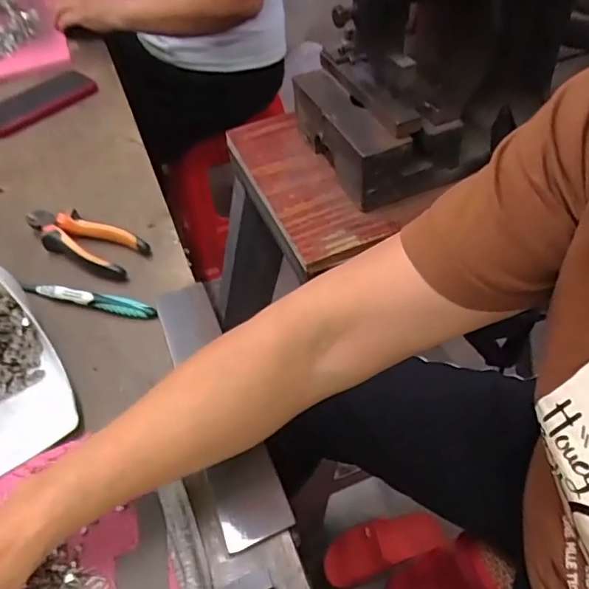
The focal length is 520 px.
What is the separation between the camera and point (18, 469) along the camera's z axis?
400 millimetres

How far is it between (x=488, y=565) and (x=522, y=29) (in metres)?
0.588

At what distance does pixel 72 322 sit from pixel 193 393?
238 mm

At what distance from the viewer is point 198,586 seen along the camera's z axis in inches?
13.30

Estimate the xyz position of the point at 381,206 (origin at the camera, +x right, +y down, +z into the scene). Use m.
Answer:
(0.104, -0.106, 0.625)

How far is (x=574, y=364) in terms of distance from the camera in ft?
0.984

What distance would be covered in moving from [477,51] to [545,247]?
394 mm

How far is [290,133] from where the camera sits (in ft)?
2.457

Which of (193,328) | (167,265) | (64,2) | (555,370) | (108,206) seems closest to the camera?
(555,370)

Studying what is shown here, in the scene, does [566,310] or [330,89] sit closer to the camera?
[566,310]

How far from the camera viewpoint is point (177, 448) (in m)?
0.326

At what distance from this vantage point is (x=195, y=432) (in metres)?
0.328

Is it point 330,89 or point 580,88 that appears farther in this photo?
point 330,89

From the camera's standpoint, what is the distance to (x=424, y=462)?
2.024 ft

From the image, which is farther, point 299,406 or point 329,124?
point 329,124

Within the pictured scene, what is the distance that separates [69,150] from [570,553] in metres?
0.711

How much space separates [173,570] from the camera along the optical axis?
1.131ft

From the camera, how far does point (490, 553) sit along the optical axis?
0.571m

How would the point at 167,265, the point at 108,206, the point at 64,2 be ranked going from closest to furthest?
the point at 167,265
the point at 108,206
the point at 64,2

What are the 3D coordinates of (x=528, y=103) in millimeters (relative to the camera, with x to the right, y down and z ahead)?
(285, -233, 636)

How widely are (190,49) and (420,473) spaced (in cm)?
96.7

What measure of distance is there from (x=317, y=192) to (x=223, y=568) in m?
0.438

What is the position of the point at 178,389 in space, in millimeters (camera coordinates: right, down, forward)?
(-74, 60, 333)
